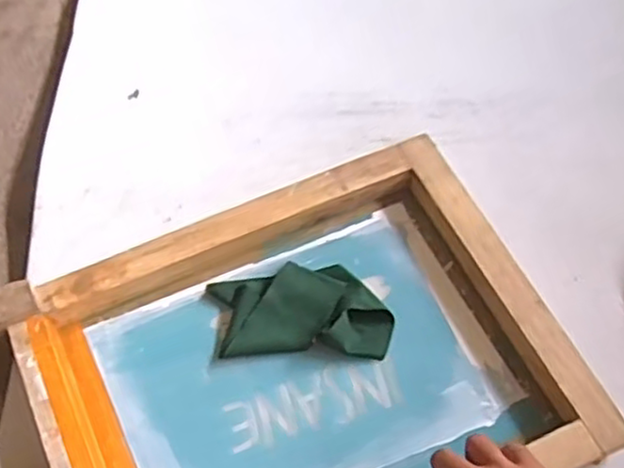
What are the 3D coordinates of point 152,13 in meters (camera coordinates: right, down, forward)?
(-0.205, -0.279, 0.927)

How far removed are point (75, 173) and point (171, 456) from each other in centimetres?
33.5

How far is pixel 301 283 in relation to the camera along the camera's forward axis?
692 mm

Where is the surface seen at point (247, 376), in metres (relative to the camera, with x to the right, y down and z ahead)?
(-0.063, 0.137, 0.661)

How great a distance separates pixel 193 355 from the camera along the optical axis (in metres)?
0.67

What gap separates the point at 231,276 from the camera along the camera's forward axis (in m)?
0.71

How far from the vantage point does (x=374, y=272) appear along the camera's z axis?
2.347ft

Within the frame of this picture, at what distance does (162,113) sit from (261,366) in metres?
0.34

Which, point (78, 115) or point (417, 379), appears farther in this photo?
point (78, 115)

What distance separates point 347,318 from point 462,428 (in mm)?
149

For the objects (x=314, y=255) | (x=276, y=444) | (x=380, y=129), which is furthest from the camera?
(x=380, y=129)

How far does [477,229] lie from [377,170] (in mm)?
120

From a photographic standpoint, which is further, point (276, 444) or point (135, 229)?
point (135, 229)

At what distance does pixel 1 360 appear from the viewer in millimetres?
693

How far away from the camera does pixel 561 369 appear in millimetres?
619

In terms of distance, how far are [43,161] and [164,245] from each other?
19.4 cm

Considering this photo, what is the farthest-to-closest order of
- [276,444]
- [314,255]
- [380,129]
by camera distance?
1. [380,129]
2. [314,255]
3. [276,444]

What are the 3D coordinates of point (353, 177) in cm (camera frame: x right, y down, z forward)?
(4.3, -5.7, 74.1)

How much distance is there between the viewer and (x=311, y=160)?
78.9 centimetres

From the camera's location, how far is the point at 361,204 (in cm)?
73.2

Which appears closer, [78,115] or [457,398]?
[457,398]

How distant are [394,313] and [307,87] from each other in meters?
0.31

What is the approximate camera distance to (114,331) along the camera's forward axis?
2.259ft
